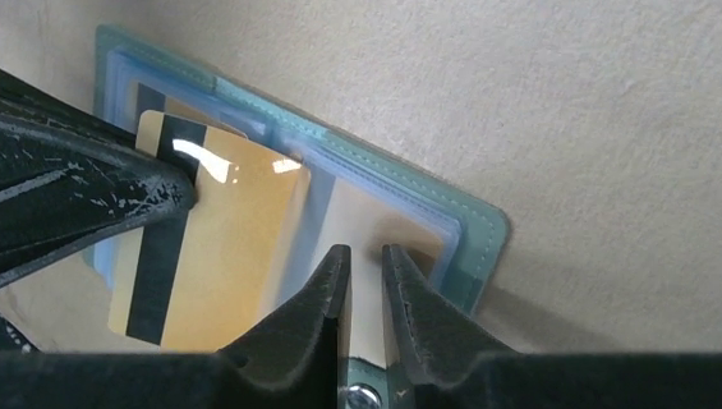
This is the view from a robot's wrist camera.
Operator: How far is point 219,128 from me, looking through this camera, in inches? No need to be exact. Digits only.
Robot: 7
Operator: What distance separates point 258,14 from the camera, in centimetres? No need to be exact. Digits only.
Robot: 16
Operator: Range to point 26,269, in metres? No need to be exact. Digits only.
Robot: 0.16
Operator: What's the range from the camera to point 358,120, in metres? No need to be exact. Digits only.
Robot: 0.15
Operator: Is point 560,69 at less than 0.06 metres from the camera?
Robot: no
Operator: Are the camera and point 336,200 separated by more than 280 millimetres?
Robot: no
